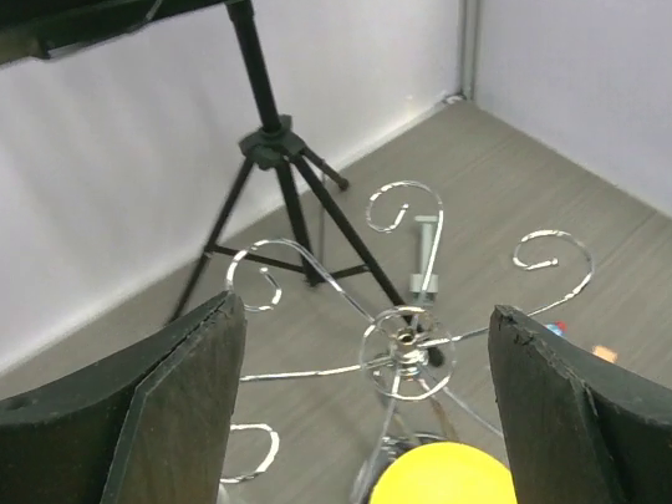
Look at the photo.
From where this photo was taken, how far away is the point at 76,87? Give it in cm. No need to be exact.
about 61 cm
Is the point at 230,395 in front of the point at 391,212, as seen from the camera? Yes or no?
yes
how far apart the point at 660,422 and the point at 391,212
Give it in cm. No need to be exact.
about 77 cm
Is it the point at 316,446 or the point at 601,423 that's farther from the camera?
the point at 316,446
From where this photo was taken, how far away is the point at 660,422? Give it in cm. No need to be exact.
about 6 cm
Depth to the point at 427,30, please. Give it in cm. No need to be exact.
about 88 cm
